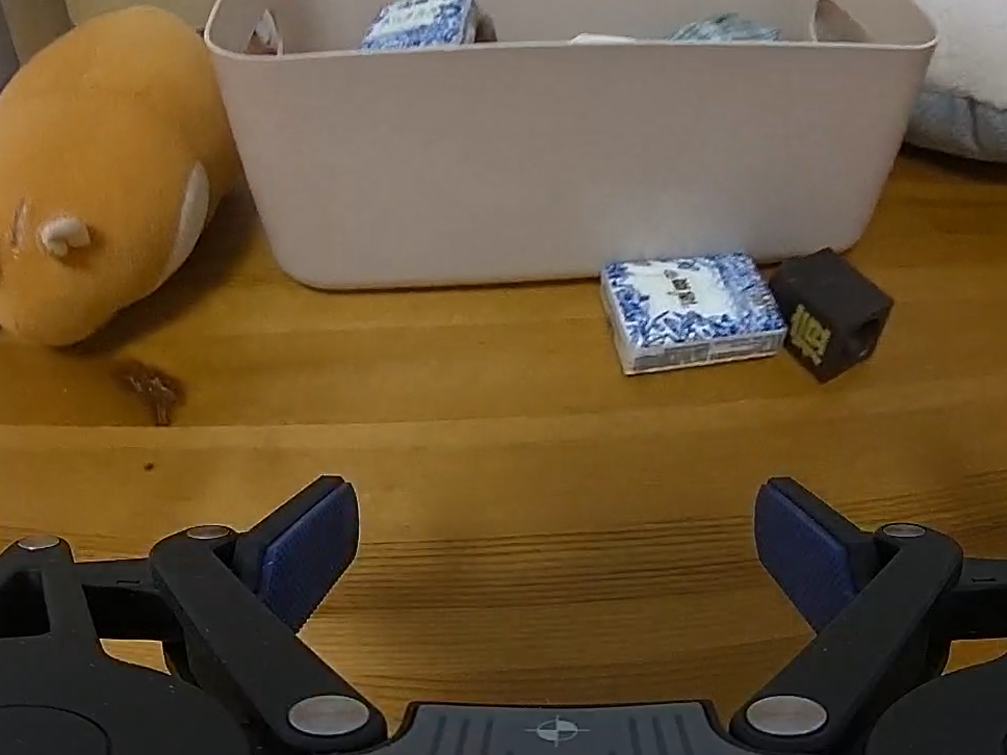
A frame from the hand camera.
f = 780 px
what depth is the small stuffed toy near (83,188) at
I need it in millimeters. 245 millimeters
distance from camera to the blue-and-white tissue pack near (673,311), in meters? 0.291 meters
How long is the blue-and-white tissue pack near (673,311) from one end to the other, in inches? 2.6 inches
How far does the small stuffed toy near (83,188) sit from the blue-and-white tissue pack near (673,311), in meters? 0.227 meters
